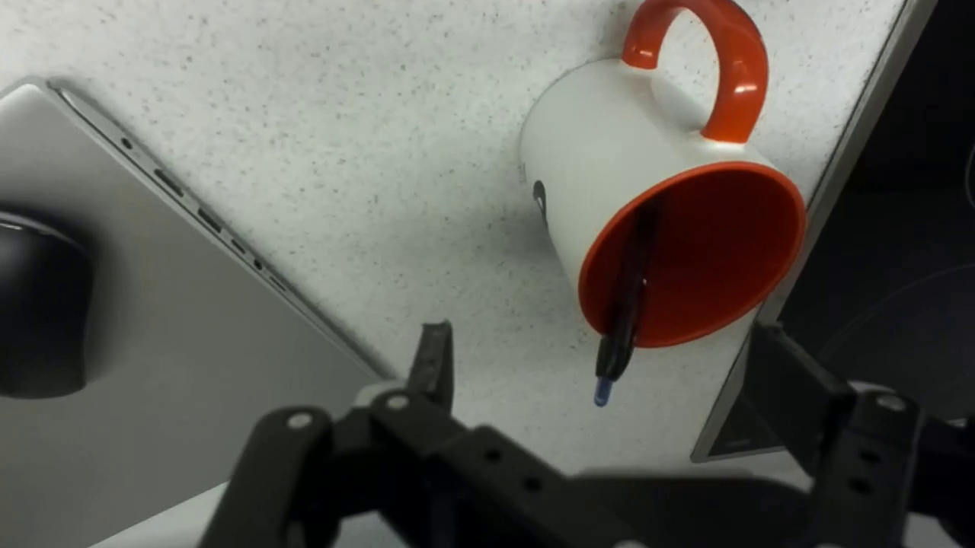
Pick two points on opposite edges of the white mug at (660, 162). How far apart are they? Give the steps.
True size ≈ 12.6 cm
Opposite edges: (623, 44), (714, 332)
Size in pixels = √((714 - 623)² + (332 - 44)²) = 302 px
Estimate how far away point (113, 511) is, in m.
0.365
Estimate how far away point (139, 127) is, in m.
0.230
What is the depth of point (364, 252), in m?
0.291
